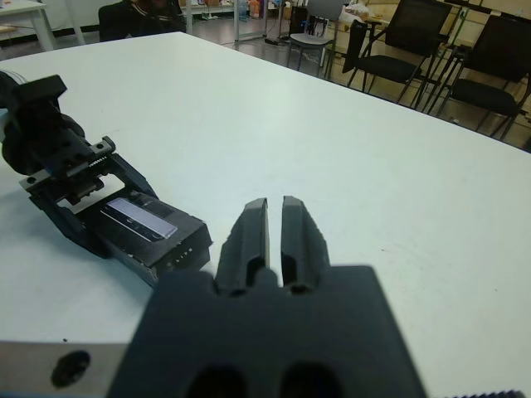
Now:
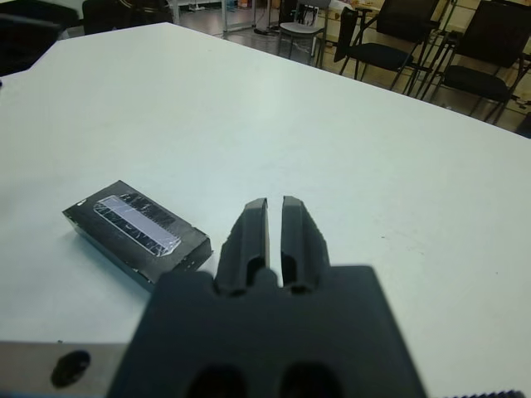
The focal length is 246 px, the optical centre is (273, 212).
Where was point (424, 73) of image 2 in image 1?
[432, 86]
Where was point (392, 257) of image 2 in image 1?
[393, 270]
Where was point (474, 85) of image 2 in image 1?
[482, 99]
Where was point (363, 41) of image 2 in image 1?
[372, 53]
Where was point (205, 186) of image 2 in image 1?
[209, 193]
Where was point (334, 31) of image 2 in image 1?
[343, 43]
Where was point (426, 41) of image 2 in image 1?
[434, 55]
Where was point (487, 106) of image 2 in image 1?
[495, 120]
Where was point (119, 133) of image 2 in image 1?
[129, 139]
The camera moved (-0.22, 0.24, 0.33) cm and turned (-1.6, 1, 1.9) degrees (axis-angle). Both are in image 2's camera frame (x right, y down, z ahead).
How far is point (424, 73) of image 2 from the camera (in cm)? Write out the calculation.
Same point in image 1: (432, 86)
Lens distortion: small
Corrected for the turn = (432, 86) rotated by (1.6, -1, -1.9) degrees = (424, 73)
Parallax in x = 424 - 424 = 0 px, too small to triangulate
Depth ≈ 208.4 cm
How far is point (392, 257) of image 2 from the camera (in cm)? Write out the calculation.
Same point in image 1: (393, 270)
Lens distortion: small
Corrected for the turn = (393, 270) rotated by (1.6, -1, -1.9) degrees = (389, 258)
Parallax in x = 389 - 392 = -3 px, too small to triangulate
Depth ≈ 23.0 cm
